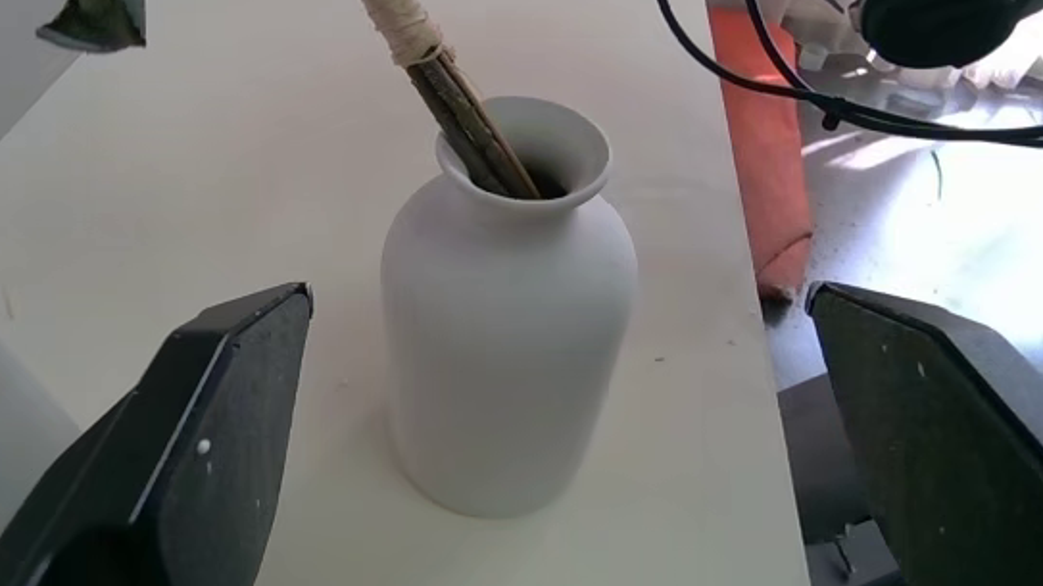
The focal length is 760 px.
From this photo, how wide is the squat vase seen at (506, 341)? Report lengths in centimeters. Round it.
about 7 cm
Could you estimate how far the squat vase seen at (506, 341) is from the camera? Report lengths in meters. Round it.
about 0.20 m
